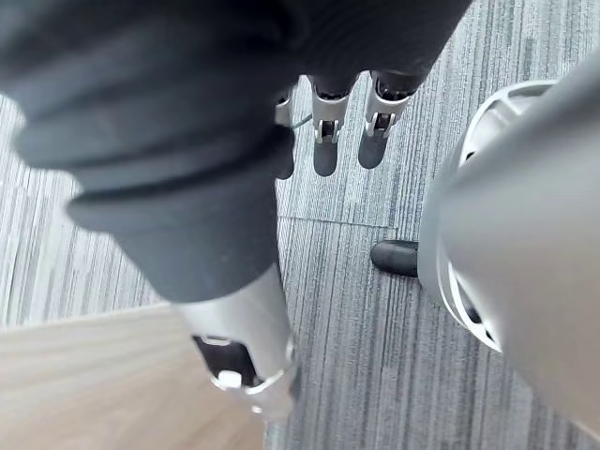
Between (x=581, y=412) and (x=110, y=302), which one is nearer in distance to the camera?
(x=581, y=412)

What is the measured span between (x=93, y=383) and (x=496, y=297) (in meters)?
0.35

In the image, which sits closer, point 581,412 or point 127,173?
point 127,173

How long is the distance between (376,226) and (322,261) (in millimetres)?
137

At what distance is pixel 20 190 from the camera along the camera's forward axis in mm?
1030

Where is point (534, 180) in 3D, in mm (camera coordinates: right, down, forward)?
(96, -22, 111)

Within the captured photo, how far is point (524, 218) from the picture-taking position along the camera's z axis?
11.6cm

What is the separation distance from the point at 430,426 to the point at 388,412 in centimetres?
7.5

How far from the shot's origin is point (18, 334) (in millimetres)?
228

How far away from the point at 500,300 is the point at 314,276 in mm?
489

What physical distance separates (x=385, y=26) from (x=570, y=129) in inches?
3.43

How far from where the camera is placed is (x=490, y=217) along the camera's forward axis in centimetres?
13.6

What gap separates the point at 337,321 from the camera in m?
0.60

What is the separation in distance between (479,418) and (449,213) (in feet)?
1.68

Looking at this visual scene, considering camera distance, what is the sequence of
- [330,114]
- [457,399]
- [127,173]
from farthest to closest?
[457,399] → [330,114] → [127,173]

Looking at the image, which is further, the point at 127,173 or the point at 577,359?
the point at 577,359

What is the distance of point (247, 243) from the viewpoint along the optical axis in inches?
2.47

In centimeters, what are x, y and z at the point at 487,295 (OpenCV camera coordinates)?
(10.6, 3.2, 15.3)

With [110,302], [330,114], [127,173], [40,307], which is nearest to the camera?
[127,173]

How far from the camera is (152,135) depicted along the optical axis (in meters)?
0.05

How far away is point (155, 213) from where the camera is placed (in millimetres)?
52

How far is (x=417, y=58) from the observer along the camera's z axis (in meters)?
0.08

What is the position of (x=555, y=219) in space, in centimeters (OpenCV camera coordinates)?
(9.5, -0.6, 10.1)
